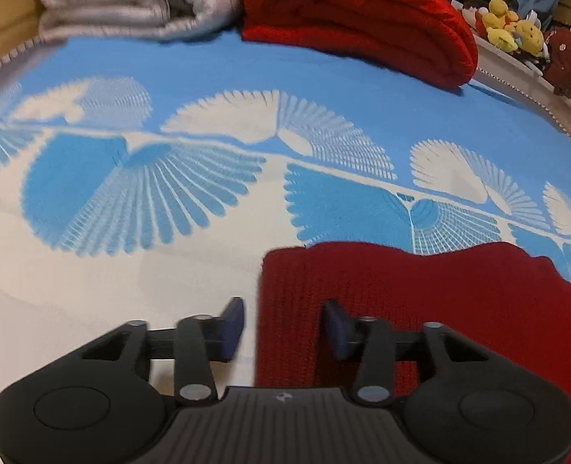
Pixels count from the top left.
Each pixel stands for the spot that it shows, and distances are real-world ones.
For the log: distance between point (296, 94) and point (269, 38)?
25.3 cm
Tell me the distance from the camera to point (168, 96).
35.9 cm
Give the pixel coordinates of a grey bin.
There isn't a grey bin in this view.
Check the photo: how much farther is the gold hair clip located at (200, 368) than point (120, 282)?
I can't find the gold hair clip in this picture.
